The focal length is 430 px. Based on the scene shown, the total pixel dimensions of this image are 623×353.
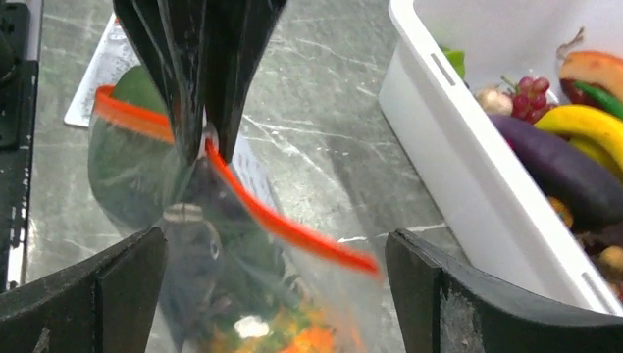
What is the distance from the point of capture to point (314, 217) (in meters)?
0.440

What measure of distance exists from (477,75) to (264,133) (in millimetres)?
294

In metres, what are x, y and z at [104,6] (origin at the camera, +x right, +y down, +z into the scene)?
(-0.257, -0.211, 0.517)

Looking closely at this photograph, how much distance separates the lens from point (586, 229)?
0.427m

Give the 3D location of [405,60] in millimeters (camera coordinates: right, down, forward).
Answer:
(94, -117, 437)

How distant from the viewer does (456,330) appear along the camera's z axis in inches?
3.39

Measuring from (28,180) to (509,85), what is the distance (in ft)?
1.899

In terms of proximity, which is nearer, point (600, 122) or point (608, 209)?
point (608, 209)

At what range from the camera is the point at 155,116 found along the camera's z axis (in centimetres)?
20.2

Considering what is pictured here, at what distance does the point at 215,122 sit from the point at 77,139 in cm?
31.9

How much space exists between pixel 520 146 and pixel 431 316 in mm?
405

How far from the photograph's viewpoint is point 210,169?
0.561 ft

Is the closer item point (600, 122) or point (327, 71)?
point (600, 122)

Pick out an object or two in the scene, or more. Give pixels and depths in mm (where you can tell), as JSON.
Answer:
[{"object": "white plastic tub", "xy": [456, 158], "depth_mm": 404}, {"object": "clear floppy zip-top bag", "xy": [221, 245]}]

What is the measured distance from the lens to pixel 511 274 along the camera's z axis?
38.6 cm

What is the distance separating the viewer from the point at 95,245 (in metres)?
0.378

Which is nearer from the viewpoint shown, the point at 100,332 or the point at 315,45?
the point at 100,332

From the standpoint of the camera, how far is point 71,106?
1.436ft
